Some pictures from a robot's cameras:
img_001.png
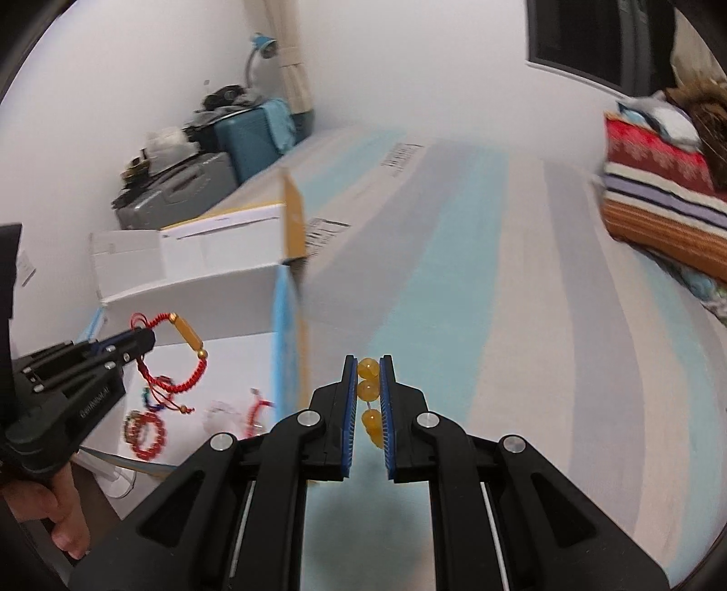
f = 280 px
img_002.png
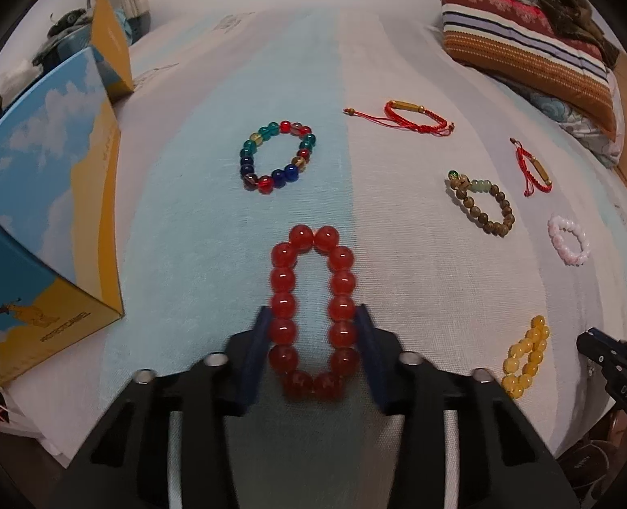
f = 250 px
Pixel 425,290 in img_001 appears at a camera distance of 17.8 inches.
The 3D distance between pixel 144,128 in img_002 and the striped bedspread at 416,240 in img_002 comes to 10.8 inches.
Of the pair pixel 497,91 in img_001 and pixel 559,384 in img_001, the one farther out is pixel 497,91 in img_001.
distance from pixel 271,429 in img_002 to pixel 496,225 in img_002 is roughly 7.3 inches
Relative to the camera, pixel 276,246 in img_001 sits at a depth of 20.9 inches.
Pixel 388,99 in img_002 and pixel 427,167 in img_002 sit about 4.7 inches from each other.
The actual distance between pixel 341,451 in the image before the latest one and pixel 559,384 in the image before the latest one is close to 14.2 inches.
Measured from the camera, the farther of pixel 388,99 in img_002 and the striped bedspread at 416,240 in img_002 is pixel 388,99 in img_002.
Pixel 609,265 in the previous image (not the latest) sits 19.2 inches from the camera.
